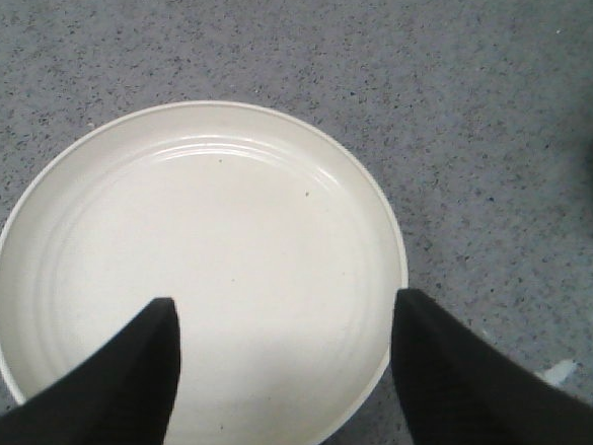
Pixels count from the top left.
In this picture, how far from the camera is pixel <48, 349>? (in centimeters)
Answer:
23.3
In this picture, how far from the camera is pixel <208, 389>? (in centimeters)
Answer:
23.6
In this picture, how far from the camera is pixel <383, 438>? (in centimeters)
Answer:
23.9
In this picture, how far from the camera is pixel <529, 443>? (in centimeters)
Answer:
6.4
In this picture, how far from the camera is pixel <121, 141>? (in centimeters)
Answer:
28.5
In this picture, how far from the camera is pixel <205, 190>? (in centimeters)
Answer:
29.0
